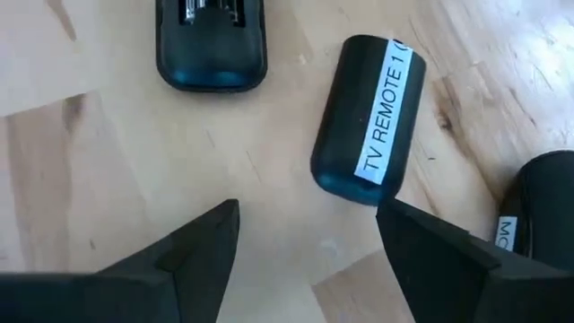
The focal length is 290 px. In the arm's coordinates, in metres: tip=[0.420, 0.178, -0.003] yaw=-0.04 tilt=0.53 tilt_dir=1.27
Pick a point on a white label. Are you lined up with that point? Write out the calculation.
White label: pixel (369, 170)
Where the gripper would land: (309, 211)
Error right in the image ≈ 0.022 m
Error up in the image ≈ 0.015 m
Image right, in the arm's axes = (cos(yaw), sin(yaw)) = (cos(-0.04), sin(-0.04)) = (0.999, -0.040)
Image up, in the arm's axes = (-sin(yaw), cos(yaw)) = (0.040, 0.999)
Move = error right · image right + error up · image up = 0.022 · (0.999, -0.040) + 0.015 · (0.040, 0.999) = (0.023, 0.014) m
Target = tip + move = (0.420, 0.178) + (0.023, 0.014) = (0.443, 0.192) m
Distance to move = √(0.023² + 0.014²) = 0.027 m
Lined up (within 0.02 m)? 0.027 ≥ 0.02, so no
